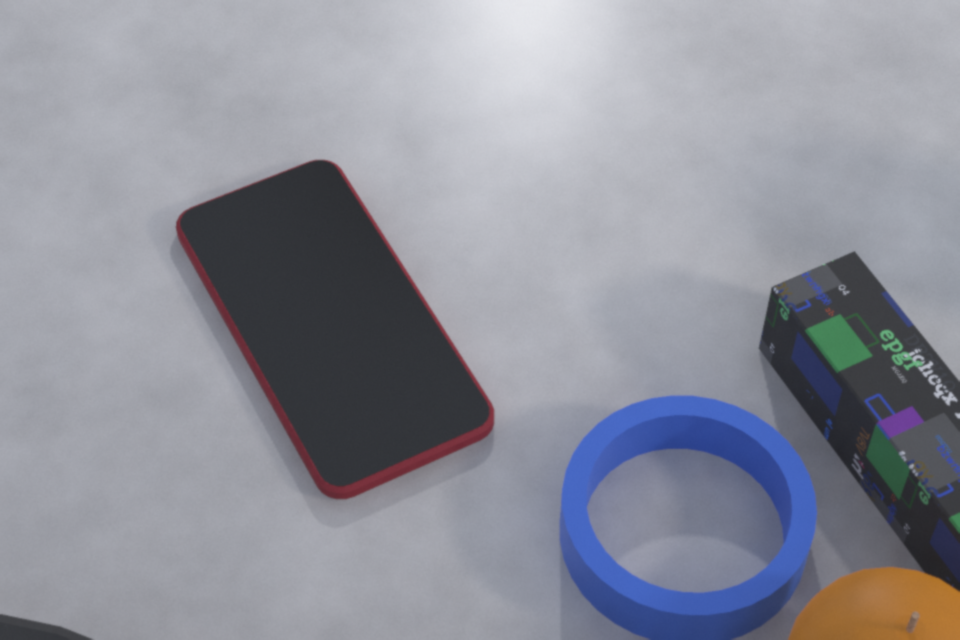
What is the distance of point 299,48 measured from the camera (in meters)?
0.878

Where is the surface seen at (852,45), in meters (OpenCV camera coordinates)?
(0.171, -0.126, 0.882)

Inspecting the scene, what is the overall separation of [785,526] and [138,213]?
30.4 cm

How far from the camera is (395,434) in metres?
0.745

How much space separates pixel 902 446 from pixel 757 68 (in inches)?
9.27

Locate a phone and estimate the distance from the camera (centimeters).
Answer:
(334, 329), 77.5 centimeters

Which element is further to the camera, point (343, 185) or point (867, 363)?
point (343, 185)

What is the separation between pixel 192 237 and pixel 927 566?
1.065 feet

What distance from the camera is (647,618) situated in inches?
27.23

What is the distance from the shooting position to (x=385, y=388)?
0.758 metres

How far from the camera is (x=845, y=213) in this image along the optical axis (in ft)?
2.700

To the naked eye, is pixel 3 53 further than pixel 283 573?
Yes

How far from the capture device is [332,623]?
70.7 centimetres

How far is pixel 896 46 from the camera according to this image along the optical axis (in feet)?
2.891

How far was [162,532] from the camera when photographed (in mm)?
729

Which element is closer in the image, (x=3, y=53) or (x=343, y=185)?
(x=343, y=185)

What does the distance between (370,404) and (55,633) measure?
160 mm

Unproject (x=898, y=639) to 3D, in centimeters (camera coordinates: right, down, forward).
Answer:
(13.7, 10.4, 62.9)
